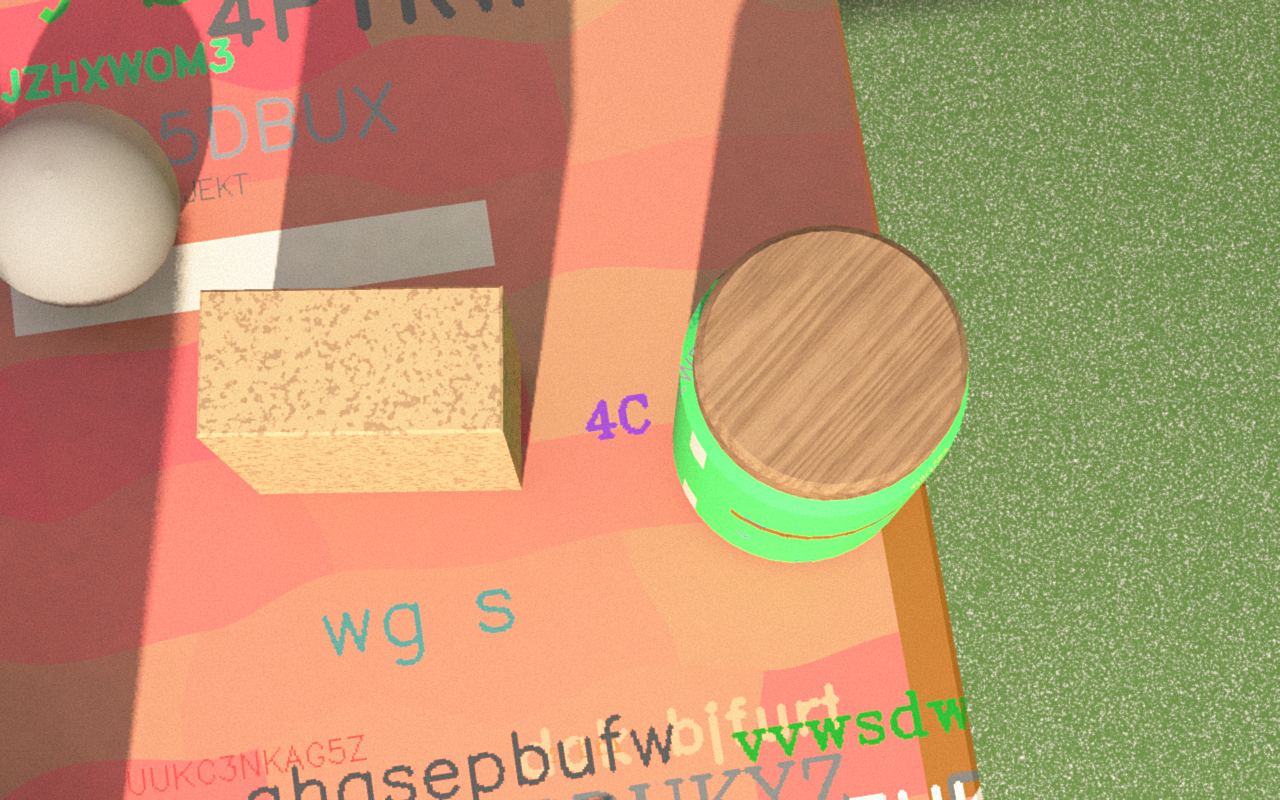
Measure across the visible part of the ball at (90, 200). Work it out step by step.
Real size ≈ 5.5 cm
Opposite edges: (90, 104), (90, 306)
Apparent size = 306 - 104 = 202 px
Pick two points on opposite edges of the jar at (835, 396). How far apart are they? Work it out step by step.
Real size ≈ 6.8 cm
Opposite edges: (679, 378), (963, 411)
Apparent size = √((963 - 679)² + (411 - 378)²) = 286 px
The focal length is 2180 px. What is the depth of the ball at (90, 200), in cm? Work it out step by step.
Distance from the camera = focal length · real size / apparent size = 2180 · 5.5 / 202 = 59.4 cm
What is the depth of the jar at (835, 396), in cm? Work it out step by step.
Distance from the camera = focal length · real size / apparent size = 2180 · 6.8 / 286 = 51.8 cm
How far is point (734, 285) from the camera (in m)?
0.51
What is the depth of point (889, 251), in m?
0.51
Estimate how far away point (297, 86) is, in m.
0.64
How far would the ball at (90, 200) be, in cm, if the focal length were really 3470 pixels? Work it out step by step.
Distance from the camera = focal length · real size / apparent size = 3470 · 5.5 / 202 = 94.5 cm
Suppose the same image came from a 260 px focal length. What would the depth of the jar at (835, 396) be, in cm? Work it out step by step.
Distance from the camera = focal length · real size / apparent size = 260 · 6.8 / 286 = 6.2 cm
